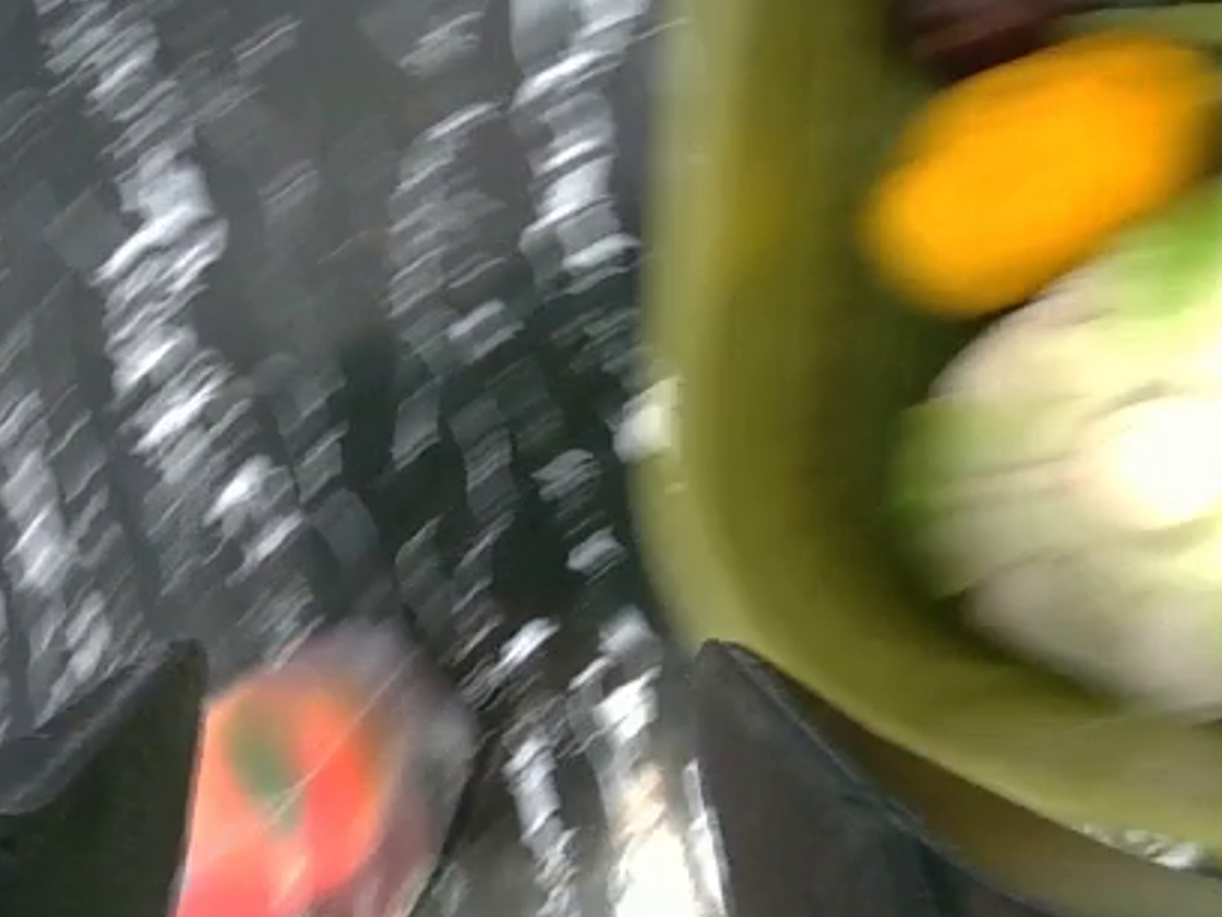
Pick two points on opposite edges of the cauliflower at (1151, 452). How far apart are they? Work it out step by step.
Physical span ≈ 12.1 cm
Endpoints: (1151, 223), (1151, 705)
Span in pixels = 705 - 223 = 482 px
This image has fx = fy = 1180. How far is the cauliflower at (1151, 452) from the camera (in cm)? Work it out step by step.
Depth = focal length * physical span / span in pixels = 1180 * 12.1 / 482 = 29.6 cm
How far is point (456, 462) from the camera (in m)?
0.478
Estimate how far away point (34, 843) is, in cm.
9.1
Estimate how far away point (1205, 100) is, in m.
0.312
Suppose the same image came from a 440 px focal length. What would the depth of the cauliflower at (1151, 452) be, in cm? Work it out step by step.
Depth = focal length * physical span / span in pixels = 440 * 12.1 / 482 = 11.0 cm
